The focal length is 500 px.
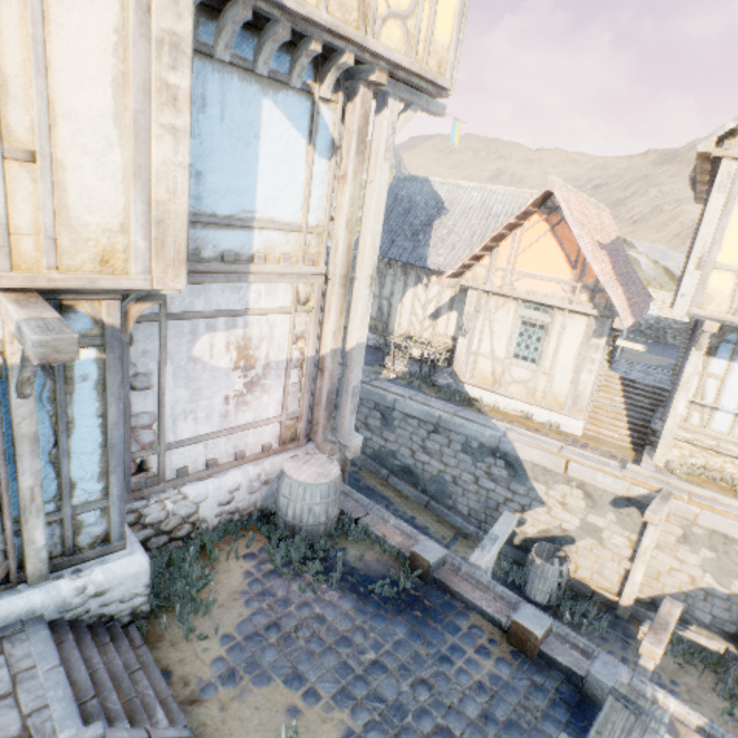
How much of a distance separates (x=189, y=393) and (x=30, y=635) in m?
3.03

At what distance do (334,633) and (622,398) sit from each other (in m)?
11.3

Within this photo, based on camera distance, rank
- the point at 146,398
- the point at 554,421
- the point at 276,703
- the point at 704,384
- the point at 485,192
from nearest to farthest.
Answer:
the point at 276,703, the point at 146,398, the point at 704,384, the point at 554,421, the point at 485,192

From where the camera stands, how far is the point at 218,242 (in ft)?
21.2

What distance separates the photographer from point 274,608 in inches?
255

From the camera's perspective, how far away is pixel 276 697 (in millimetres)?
5342

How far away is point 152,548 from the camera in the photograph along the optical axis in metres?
6.94

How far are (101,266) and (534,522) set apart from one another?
1155 centimetres

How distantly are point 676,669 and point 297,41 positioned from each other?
13.6 meters

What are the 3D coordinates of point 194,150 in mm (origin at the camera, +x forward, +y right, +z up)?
(5886, -2001, 2522)

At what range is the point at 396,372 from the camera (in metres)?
16.5

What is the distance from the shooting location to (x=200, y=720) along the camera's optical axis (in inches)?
198

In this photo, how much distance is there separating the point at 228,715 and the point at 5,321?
4.26 metres

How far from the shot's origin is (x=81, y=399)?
16.4 ft

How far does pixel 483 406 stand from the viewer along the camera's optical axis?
47.7 feet

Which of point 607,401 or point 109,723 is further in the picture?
point 607,401

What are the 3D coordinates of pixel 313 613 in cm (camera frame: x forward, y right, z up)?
(646, -70, -317)

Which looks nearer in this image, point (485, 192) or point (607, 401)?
point (607, 401)

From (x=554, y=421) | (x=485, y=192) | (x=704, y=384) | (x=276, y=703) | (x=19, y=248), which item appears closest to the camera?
(x=19, y=248)

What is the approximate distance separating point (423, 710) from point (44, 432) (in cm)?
483

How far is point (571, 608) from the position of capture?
38.1 feet

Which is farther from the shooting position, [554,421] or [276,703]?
[554,421]

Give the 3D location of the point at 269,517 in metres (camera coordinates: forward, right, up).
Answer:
(8.00, -1.55, -2.37)
